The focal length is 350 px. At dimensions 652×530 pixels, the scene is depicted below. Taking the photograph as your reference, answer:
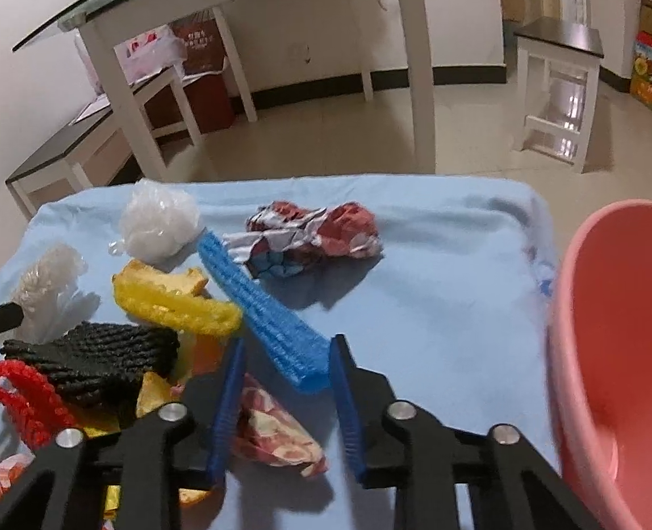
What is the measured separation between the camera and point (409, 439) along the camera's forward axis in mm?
69

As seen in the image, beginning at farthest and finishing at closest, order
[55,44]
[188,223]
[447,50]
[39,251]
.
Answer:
1. [447,50]
2. [55,44]
3. [39,251]
4. [188,223]

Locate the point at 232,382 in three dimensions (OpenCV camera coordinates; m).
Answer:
(-0.026, 0.033, 0.092)

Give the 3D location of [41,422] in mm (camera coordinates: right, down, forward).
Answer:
(-121, 71, 103)

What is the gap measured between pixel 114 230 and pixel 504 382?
32.5 cm

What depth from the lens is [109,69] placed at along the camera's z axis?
516 millimetres

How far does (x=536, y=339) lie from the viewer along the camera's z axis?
0.143m

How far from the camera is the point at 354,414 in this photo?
0.263 feet

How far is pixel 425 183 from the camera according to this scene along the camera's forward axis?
0.230 m

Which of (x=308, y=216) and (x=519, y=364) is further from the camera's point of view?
(x=308, y=216)

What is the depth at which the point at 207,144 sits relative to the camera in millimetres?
1552

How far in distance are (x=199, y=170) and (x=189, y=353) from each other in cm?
136.4

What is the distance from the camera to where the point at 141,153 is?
2.181 feet

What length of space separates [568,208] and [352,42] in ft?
4.119

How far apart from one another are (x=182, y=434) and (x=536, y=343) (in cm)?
15.1

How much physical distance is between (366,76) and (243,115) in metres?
0.673

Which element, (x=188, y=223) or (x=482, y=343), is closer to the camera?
(x=482, y=343)

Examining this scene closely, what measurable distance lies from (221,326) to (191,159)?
5.084 ft

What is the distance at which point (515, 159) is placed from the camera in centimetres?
108.1

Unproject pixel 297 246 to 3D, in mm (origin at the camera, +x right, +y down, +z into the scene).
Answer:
(-15, -9, 177)

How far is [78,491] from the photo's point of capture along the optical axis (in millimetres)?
45

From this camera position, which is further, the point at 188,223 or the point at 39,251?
the point at 39,251

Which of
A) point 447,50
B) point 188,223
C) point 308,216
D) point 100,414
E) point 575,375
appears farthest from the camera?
point 447,50
